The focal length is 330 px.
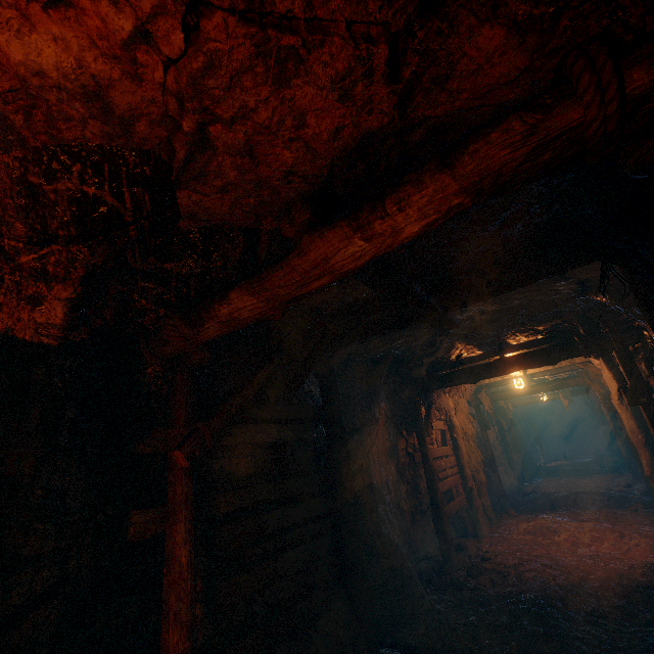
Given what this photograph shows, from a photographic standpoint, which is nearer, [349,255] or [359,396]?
[349,255]

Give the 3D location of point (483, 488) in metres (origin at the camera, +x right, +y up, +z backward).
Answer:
(4.81, -4.96, -10.02)

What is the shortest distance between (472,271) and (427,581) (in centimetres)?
622

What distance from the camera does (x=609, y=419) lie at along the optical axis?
13.3 meters

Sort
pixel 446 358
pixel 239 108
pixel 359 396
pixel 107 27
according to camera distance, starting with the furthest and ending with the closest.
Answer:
1. pixel 446 358
2. pixel 359 396
3. pixel 239 108
4. pixel 107 27

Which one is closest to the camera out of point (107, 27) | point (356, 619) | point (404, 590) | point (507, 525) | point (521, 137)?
point (521, 137)

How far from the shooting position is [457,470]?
9.47 m

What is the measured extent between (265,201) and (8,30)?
1.51 meters

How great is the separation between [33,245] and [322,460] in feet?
14.6

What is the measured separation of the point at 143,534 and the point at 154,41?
3.50 metres

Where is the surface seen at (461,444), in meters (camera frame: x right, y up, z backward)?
(3.98, -3.47, -9.69)

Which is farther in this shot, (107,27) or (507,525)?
(507,525)

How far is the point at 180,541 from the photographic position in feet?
9.46

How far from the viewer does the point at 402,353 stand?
7.61m

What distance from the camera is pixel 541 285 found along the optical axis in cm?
489

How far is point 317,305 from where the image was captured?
455 centimetres

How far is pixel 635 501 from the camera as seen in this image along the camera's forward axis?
33.0ft

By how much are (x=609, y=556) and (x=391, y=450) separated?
4547 mm

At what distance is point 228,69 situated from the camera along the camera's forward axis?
175 centimetres

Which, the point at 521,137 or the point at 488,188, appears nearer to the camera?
the point at 521,137

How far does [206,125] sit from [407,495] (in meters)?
8.22

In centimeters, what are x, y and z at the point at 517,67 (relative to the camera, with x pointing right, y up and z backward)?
(93, 127, -160)

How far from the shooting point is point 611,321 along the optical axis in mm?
6125
